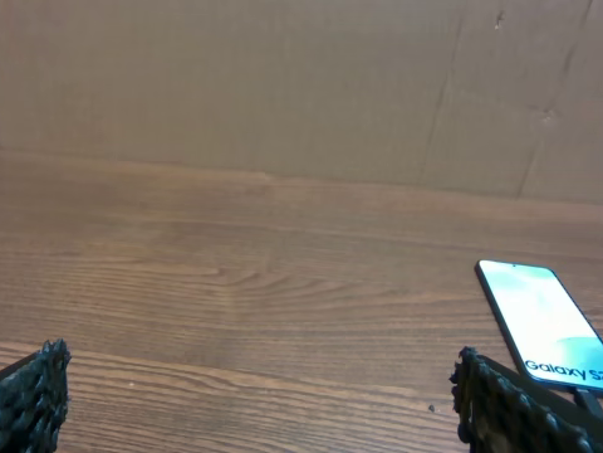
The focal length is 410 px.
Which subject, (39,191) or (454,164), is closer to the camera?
(39,191)

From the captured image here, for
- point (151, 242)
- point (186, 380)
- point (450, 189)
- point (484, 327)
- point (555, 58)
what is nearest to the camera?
point (186, 380)

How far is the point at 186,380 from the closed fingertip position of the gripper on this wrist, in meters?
0.217

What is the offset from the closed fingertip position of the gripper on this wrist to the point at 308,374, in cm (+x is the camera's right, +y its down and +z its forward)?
(1.4, 7.5, 20.7)

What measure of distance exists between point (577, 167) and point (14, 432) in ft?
2.326

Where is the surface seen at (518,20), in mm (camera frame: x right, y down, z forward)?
(265, -253, 523)

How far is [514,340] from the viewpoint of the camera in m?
0.345

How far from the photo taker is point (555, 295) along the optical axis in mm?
404

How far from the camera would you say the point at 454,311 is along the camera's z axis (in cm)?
38.1

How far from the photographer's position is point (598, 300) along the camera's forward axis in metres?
0.416

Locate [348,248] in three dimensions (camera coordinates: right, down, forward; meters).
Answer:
(0.051, 0.024, 0.457)

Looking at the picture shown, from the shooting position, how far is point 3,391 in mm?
66

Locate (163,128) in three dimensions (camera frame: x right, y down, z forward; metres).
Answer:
(-0.207, -0.146, 0.597)

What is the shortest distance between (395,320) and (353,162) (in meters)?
0.308

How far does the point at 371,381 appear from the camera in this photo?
302 millimetres

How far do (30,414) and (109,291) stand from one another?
0.311m

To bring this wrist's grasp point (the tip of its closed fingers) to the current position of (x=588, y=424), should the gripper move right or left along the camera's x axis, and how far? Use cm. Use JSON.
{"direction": "right", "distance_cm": 5.6}

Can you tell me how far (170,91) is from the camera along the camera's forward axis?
570mm

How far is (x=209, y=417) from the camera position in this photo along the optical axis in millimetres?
263

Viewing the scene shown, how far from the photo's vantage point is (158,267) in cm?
39.4

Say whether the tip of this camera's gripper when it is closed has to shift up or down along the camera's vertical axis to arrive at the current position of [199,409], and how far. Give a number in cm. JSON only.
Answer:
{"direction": "down", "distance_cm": 8.8}

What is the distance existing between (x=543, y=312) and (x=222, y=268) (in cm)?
29.5

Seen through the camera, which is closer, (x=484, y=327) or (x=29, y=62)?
(x=484, y=327)

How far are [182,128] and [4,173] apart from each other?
263 mm

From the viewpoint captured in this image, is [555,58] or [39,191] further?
[555,58]

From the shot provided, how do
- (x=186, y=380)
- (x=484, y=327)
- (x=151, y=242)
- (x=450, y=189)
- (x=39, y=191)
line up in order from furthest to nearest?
1. (x=450, y=189)
2. (x=39, y=191)
3. (x=151, y=242)
4. (x=484, y=327)
5. (x=186, y=380)

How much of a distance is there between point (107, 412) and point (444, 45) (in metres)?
0.546
